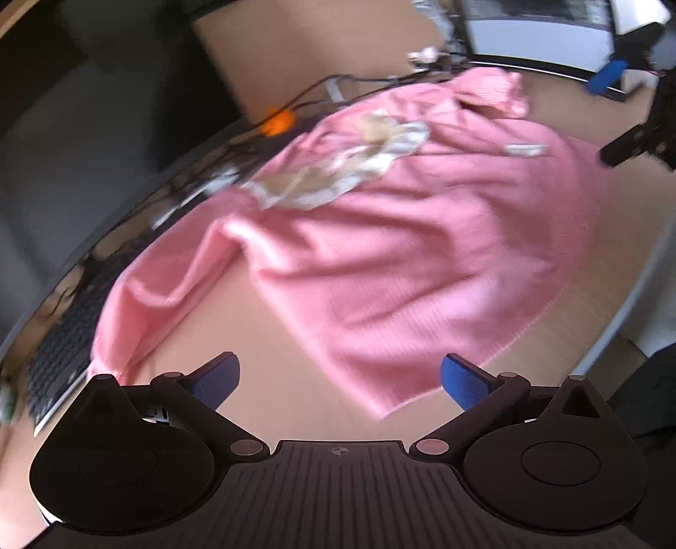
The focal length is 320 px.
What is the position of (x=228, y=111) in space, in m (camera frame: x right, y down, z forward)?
(-0.147, -0.229, 0.369)

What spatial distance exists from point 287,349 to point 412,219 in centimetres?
14.6

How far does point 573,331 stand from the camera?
0.508ft

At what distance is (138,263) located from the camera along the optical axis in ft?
0.865

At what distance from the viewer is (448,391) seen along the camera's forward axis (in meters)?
0.126

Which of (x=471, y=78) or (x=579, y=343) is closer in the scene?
(x=579, y=343)

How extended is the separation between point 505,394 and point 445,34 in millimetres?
742

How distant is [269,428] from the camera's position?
192 millimetres

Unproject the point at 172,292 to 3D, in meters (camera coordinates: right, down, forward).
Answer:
(-0.157, 0.012, 0.275)

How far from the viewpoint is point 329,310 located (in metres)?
0.222

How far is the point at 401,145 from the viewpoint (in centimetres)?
32.4

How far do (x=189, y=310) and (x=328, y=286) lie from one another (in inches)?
6.42

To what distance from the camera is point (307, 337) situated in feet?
0.735

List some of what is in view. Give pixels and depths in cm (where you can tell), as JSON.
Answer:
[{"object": "black keyboard", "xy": [59, 359]}, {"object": "single pink sweater", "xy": [401, 262], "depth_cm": 22.9}, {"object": "wooden desk", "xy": [270, 380], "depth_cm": 21.8}]

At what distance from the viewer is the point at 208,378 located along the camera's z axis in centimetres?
10.5

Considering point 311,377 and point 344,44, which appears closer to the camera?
point 311,377

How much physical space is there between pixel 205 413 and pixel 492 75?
468 mm

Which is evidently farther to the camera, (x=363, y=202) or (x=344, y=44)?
(x=344, y=44)
